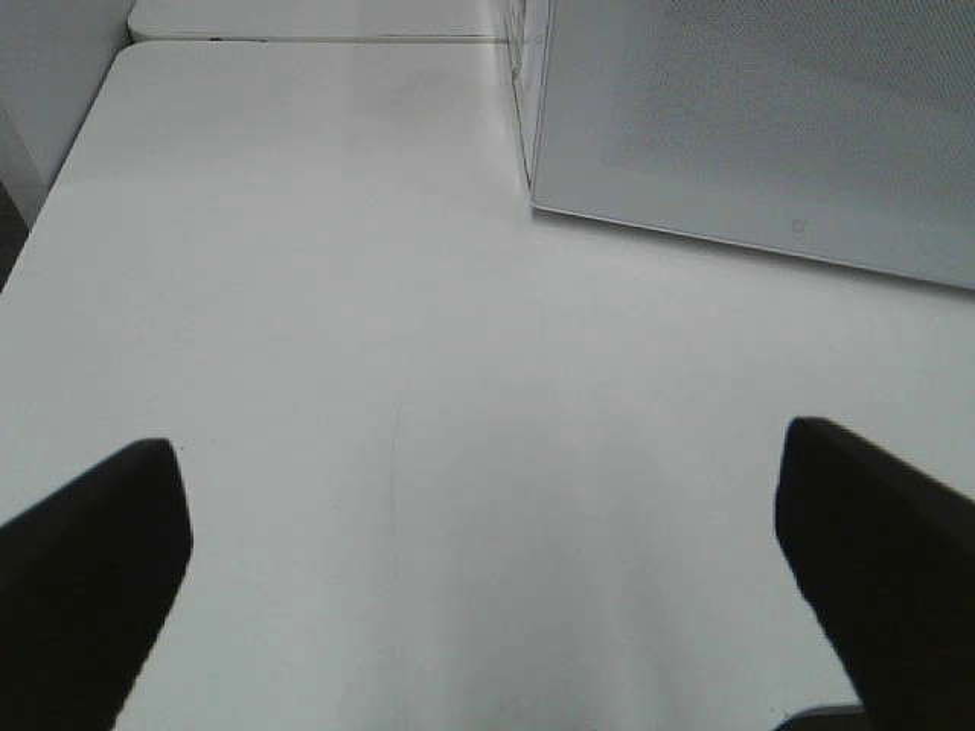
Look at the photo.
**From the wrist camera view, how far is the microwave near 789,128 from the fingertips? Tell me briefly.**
The distance separating the microwave near 789,128 from the fingertips is 16.8 in.

